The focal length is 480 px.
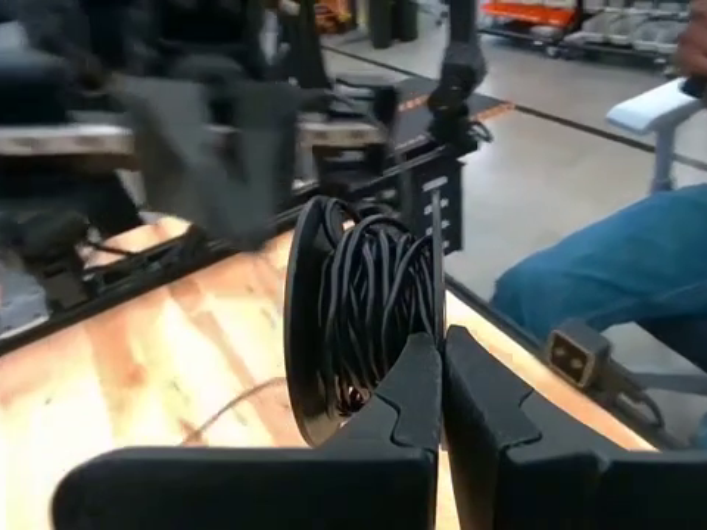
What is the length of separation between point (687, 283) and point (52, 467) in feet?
2.770

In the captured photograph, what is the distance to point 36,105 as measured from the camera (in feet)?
0.620

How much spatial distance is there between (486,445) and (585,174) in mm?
2415

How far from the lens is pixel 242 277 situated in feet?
2.113

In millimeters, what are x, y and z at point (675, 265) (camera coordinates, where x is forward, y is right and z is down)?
(698, 503, 1)

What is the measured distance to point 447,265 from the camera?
180.0 cm

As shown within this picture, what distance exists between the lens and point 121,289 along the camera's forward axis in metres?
0.636

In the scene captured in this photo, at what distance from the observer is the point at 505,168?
92.68 inches

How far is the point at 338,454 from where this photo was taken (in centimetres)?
3.5

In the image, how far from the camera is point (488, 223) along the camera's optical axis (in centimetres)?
199.1

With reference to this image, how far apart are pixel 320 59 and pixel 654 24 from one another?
3.326 m

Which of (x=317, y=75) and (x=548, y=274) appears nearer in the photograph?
(x=317, y=75)

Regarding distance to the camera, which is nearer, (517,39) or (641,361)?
(641,361)

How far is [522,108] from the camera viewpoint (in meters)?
2.911

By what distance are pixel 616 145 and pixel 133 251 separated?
2426 millimetres

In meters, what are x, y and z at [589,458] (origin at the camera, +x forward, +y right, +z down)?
(0.039, 0.020, 0.017)

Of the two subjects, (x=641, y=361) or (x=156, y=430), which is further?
(x=641, y=361)

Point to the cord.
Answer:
[367,318]
